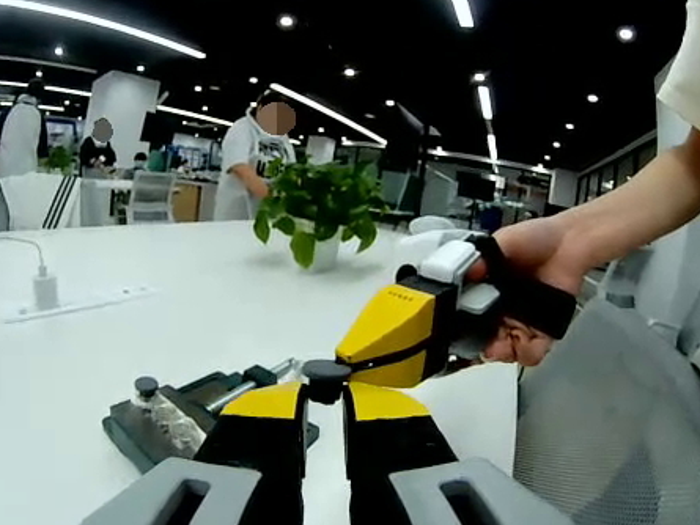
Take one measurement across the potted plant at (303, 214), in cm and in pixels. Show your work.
Physical size ~ 28.3 cm
Edge pixels: (259, 212), (372, 218)
Size in the image = sqrt((372 - 259)**2 + (218 - 212)**2) = 113 px
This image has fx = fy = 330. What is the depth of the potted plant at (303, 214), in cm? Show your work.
Depth = focal length * physical size / size in the image = 330 * 28.3 / 113 = 82.6 cm
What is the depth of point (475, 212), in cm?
479.5
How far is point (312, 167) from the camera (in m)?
0.817
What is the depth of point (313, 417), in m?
0.297
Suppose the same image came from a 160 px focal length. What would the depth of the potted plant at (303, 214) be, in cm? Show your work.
Depth = focal length * physical size / size in the image = 160 * 28.3 / 113 = 40.1 cm
